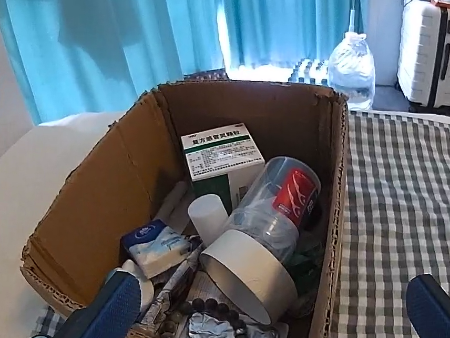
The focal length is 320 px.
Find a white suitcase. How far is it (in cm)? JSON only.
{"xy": [432, 30], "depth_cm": 137.8}
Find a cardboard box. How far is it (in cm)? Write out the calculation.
Location: (225, 161)
Edge pixels: (191, 178), (264, 159)
Span in the image = sqrt((264 - 191)^2 + (178 - 159)^2) = 75 px
Physical span: about 7.4 cm
Depth = focal length * physical span / span in the image = 320 * 7.4 / 75 = 31.6 cm
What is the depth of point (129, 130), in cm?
32.3
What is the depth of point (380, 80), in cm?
200.2
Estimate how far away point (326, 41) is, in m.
1.972
